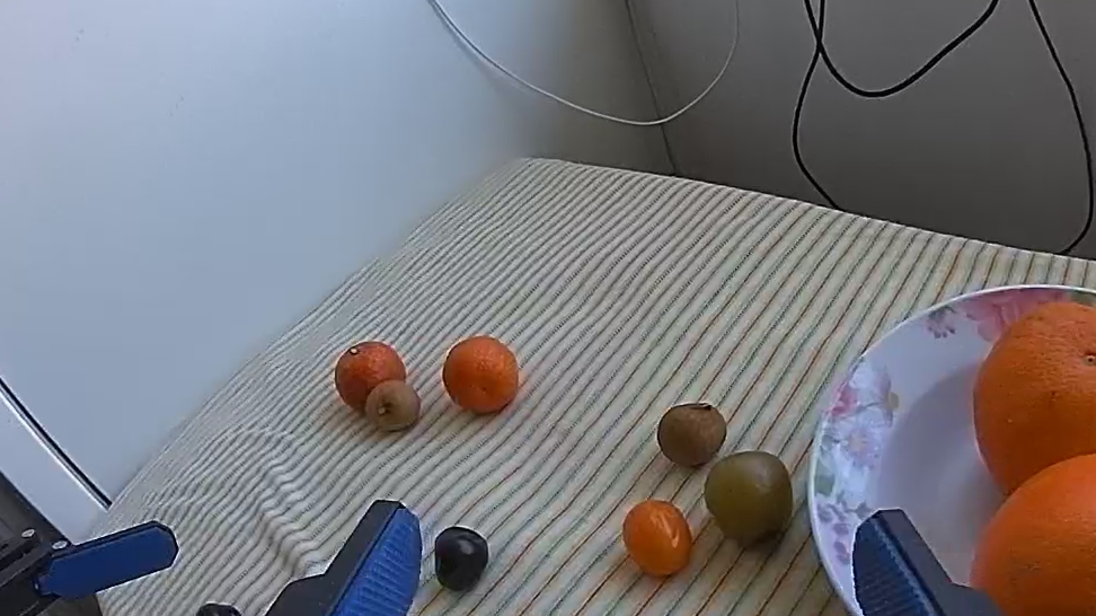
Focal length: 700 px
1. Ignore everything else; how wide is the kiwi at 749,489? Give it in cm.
3.0
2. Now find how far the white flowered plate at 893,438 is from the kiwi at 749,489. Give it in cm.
5.6
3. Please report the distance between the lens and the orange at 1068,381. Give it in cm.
17.8
